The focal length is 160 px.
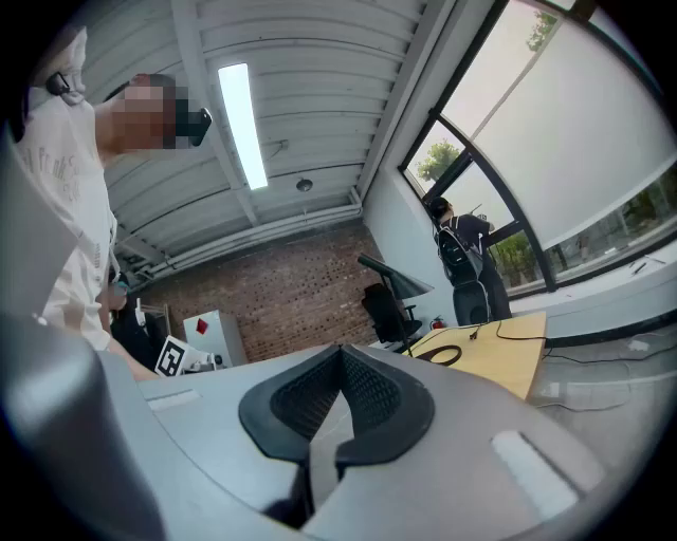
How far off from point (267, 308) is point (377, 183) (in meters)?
2.65

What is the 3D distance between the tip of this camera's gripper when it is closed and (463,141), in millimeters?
2079

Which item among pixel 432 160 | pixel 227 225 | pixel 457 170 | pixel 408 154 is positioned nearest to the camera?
pixel 457 170

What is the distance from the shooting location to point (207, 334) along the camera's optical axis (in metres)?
1.55

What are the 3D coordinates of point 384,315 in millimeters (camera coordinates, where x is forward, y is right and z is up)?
(2271, 628, -694)

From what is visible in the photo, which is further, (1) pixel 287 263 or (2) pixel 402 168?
(1) pixel 287 263

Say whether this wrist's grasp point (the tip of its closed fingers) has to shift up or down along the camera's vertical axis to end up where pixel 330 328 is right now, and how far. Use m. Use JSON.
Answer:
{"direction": "down", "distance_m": 0.890}

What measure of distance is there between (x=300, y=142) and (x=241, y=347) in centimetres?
290.5

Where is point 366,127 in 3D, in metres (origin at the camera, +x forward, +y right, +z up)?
(1.643, 0.313, 1.807)

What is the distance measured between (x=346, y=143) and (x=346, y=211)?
110.7 cm

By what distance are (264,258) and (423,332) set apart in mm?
2921

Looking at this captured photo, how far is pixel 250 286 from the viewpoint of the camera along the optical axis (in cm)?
240.1

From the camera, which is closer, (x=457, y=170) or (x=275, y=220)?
(x=457, y=170)

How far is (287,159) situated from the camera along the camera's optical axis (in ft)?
5.70

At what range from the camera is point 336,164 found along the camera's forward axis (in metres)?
2.12

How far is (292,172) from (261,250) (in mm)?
1390

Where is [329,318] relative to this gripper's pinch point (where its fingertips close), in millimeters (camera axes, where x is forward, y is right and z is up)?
(2370, -191, -745)

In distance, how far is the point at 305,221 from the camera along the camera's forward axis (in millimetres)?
2507

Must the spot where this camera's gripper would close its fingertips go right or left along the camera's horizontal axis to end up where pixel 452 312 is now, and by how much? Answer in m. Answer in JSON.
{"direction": "right", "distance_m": 1.360}

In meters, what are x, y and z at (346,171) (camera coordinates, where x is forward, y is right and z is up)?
(2.323, 0.071, 1.545)

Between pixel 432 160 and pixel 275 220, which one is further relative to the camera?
pixel 275 220

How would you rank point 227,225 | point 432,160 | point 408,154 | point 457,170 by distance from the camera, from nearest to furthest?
point 457,170 → point 432,160 → point 408,154 → point 227,225

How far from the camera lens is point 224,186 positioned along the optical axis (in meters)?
1.69

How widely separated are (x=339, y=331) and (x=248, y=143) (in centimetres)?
260.5

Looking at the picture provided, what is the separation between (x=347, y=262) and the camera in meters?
2.78

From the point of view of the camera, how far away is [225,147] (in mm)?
1103

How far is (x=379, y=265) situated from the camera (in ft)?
2.10
